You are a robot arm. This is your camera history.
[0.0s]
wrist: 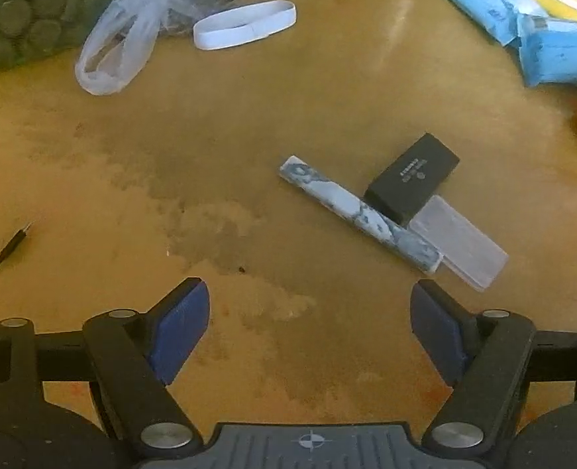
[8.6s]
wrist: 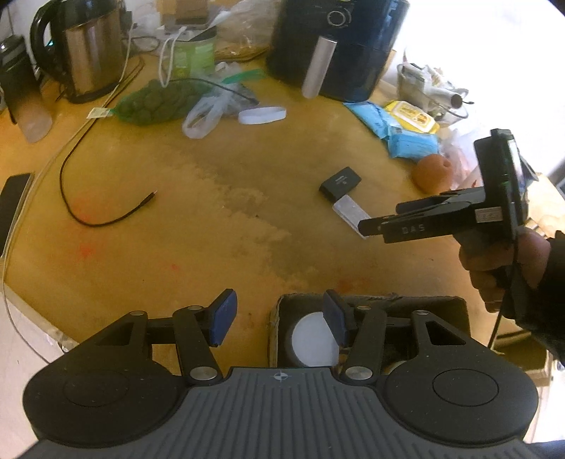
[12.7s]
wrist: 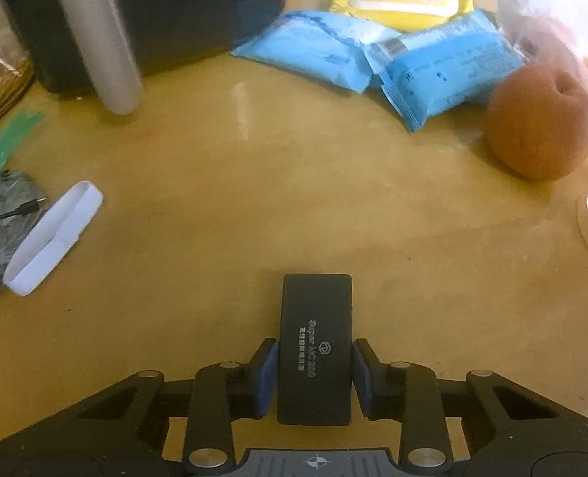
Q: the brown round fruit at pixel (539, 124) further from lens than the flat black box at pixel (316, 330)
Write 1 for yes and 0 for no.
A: 1
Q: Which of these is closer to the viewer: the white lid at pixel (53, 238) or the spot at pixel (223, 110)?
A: The white lid at pixel (53, 238).
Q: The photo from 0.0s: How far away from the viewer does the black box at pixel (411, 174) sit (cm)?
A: 32.0cm.
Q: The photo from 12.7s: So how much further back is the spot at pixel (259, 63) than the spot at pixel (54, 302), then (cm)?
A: 8.7cm.
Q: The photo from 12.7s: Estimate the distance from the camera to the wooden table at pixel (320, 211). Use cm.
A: 21.2cm.
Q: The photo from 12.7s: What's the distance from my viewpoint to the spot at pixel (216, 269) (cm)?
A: 20.0cm.
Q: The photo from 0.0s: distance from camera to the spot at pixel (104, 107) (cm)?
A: 33.9cm.
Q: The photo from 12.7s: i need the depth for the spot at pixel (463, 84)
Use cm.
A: 22.5cm.
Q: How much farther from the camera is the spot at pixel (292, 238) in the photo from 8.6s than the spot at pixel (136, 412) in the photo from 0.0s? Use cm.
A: 27.0cm.
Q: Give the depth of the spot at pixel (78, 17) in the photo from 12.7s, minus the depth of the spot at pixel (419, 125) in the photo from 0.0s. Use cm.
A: -19.1cm.
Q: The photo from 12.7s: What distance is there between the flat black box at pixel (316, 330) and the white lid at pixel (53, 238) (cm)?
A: 18.2cm.
